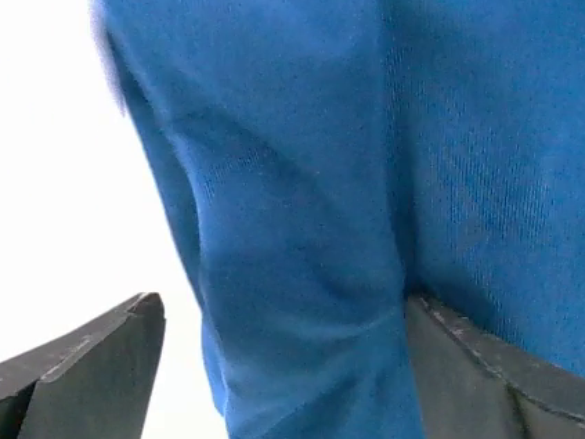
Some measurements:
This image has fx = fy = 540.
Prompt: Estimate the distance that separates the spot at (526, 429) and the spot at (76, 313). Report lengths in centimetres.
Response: Roughly 20.6 centimetres in a straight line.

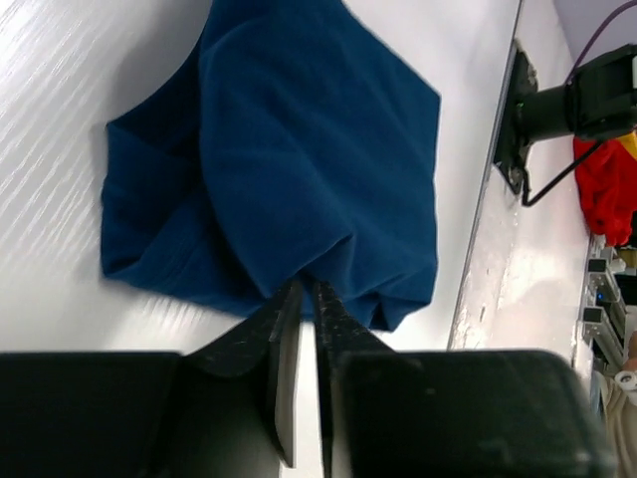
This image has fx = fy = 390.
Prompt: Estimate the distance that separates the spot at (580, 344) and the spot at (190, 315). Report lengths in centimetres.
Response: Roughly 81.7 centimetres in a straight line.

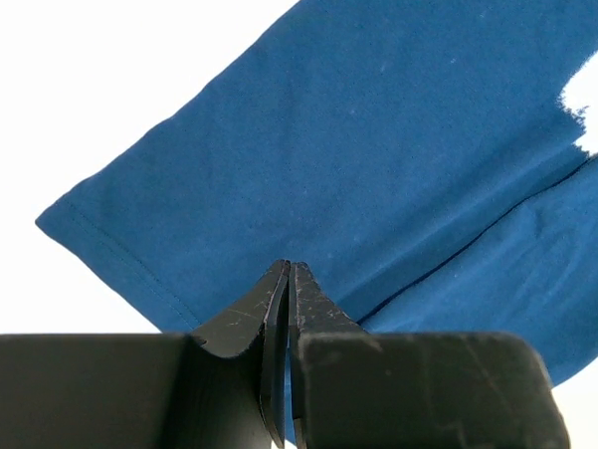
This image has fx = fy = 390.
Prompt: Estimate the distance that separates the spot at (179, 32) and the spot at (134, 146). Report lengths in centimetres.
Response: Roughly 6.4 centimetres in a straight line.

